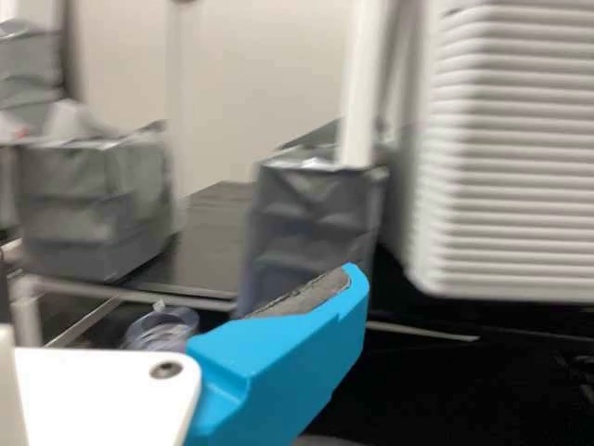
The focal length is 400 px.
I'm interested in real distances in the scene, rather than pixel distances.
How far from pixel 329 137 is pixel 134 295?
211 mm

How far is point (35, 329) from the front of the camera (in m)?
0.382

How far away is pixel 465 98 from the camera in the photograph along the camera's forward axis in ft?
0.726

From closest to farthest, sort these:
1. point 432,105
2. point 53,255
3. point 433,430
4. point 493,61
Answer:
point 493,61 < point 432,105 < point 53,255 < point 433,430

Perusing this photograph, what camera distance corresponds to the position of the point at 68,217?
33.1 cm

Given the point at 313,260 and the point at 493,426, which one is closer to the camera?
the point at 313,260

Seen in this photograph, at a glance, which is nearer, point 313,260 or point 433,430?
point 313,260

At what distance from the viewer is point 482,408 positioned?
18.10 inches

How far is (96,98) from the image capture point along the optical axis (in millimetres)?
934

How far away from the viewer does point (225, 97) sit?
86.5cm

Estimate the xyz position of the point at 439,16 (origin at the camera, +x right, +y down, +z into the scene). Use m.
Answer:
(0.086, -0.125, 0.246)

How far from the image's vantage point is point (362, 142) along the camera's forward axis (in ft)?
0.811

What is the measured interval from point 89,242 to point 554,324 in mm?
367

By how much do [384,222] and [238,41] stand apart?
0.643 meters

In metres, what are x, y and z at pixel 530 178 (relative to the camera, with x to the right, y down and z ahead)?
(0.130, -0.025, 0.227)

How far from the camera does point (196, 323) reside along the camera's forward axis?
0.253 metres

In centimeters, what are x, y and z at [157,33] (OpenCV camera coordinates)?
(-29.2, -39.9, 85.9)

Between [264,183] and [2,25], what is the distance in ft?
0.768

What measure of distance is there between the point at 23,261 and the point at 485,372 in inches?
20.62

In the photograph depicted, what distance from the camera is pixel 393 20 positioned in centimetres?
28.0

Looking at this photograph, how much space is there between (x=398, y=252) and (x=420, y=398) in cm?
25.2

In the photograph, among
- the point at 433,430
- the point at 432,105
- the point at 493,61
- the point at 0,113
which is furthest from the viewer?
the point at 433,430

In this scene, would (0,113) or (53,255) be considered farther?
(53,255)
